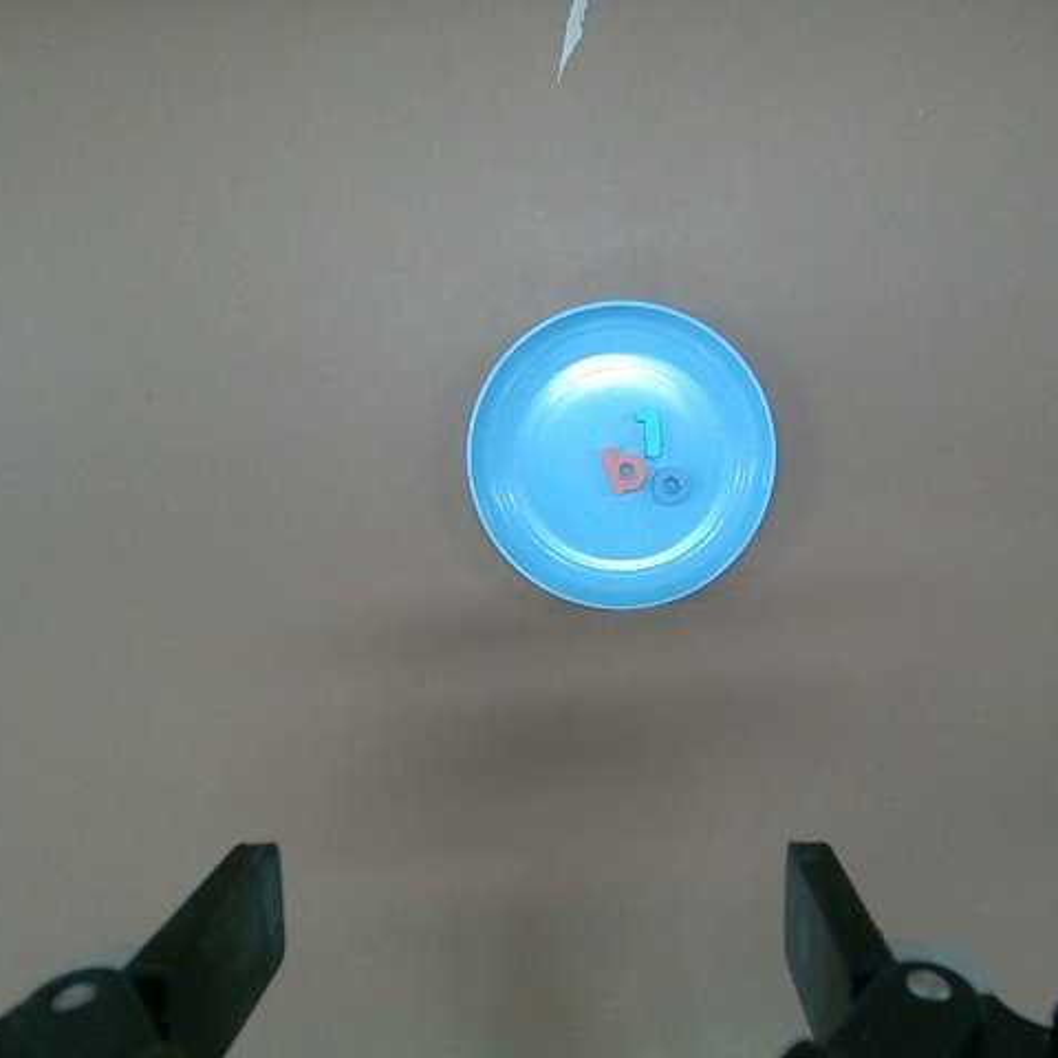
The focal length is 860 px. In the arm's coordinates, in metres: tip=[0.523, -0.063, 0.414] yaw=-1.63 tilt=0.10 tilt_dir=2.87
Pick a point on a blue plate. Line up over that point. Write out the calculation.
Blue plate: pixel (620, 441)
Spot straight below the gripper: (588, 520)
Gap right in the image ≈ 0.023 m
Gap up in the image ≈ 0.050 m
Image right, in the arm's axes = (cos(yaw), sin(yaw)) = (cos(-1.63), sin(-1.63)) = (-0.059, -0.998)
Image up, in the arm's axes = (-sin(yaw), cos(yaw)) = (0.998, -0.059)
Move = gap right × image right + gap up × image up = 0.023 × (-0.059, -0.998) + 0.050 × (0.998, -0.059) = (0.049, -0.026) m
Target = tip + move = (0.523, -0.063) + (0.049, -0.026) = (0.572, -0.089) m
Length of the move = √(0.049² + (-0.026)²) = 0.055 m
Lined up already (within 0.02 m)? 0.055 ≥ 0.02, so no
